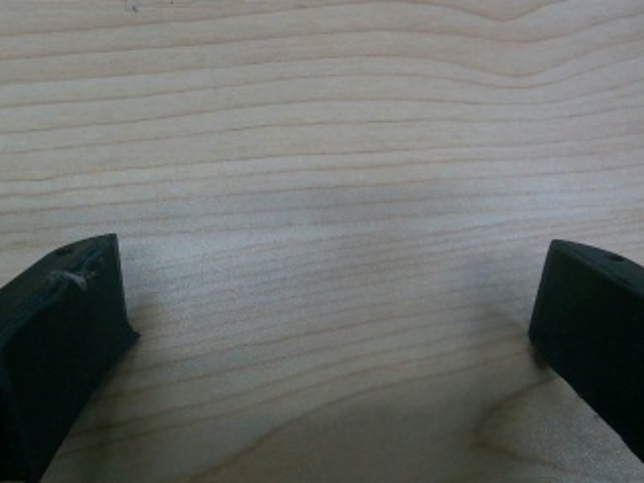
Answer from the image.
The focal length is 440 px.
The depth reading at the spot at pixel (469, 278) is 4.2 inches.
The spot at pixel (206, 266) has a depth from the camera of 4.1 inches.
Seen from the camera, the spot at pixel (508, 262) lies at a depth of 4.3 inches.
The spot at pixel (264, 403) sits 3.6 inches from the camera.
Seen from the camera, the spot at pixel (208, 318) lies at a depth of 3.9 inches.
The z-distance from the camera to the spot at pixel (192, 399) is 3.6 inches.
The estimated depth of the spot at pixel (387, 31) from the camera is 5.6 inches.
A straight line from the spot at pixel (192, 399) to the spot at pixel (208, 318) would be 0.7 inches long.
